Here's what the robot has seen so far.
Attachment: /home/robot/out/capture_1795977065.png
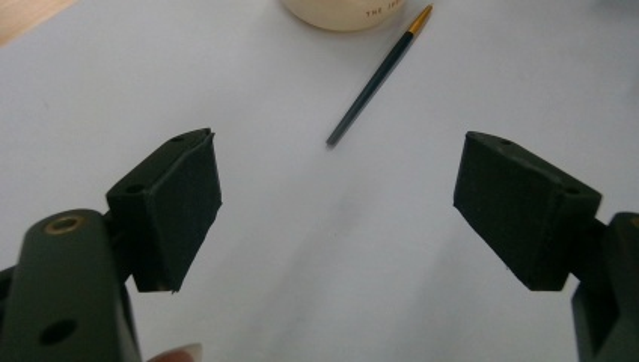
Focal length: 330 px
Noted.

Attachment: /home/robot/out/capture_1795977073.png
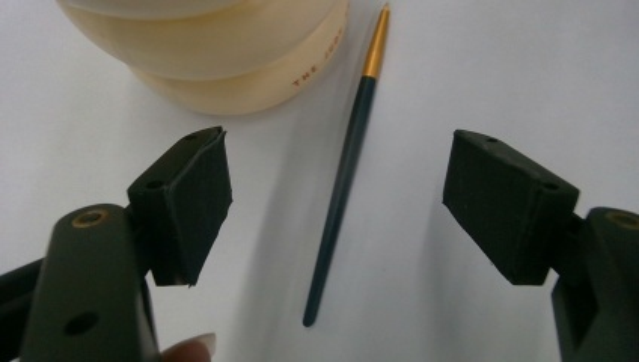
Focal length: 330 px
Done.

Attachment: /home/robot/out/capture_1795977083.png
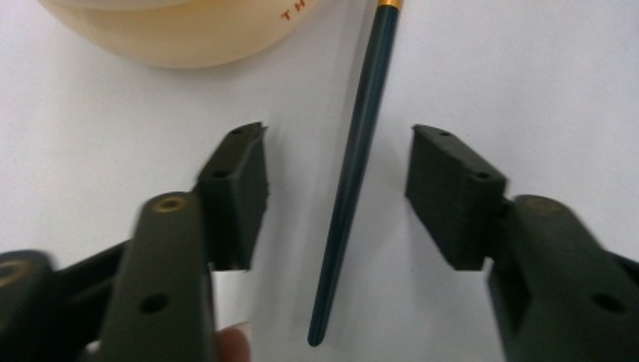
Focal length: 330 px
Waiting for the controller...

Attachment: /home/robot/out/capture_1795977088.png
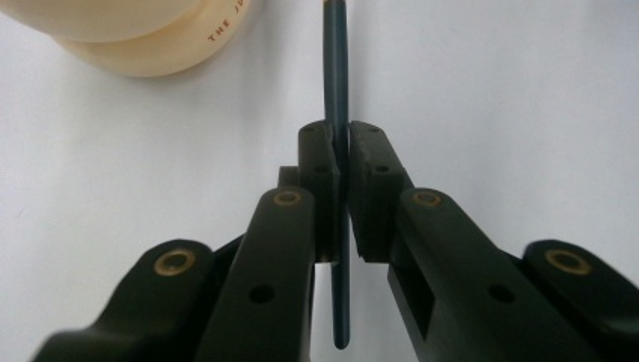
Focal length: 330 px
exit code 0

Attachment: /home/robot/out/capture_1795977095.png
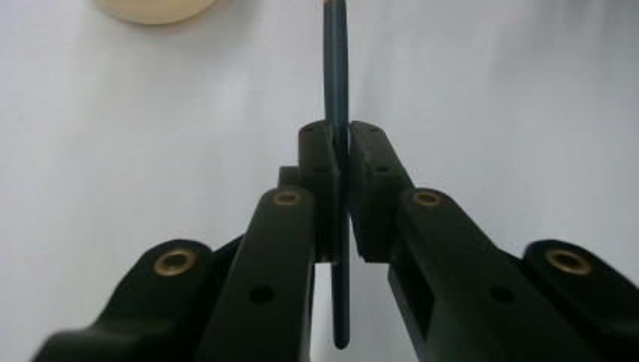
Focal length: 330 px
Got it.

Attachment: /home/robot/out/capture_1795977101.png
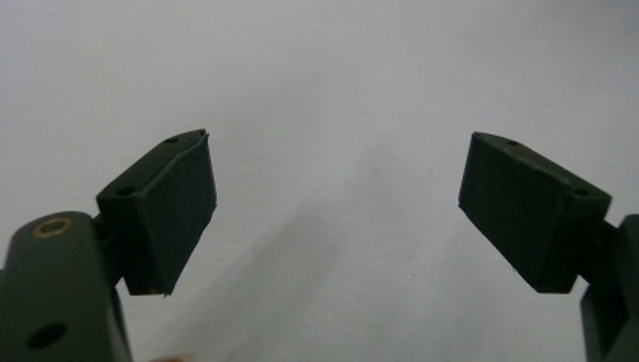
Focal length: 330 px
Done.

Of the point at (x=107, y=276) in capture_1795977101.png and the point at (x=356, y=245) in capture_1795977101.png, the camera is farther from the point at (x=356, y=245) in capture_1795977101.png.
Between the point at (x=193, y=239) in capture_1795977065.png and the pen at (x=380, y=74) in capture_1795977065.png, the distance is 0.178m.
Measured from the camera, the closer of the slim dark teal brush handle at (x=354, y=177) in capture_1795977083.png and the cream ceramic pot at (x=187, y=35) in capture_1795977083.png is the cream ceramic pot.
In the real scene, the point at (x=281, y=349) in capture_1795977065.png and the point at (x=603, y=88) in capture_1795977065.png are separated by 0.270m, point to point.
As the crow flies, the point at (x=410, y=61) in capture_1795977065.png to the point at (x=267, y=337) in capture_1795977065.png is 0.200m.
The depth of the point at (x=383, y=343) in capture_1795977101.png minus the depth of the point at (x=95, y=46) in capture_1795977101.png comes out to -0.063m.
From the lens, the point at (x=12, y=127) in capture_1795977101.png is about 0.159m away.
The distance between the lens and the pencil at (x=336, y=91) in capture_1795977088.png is 0.101m.
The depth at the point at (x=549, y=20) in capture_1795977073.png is 0.157m.
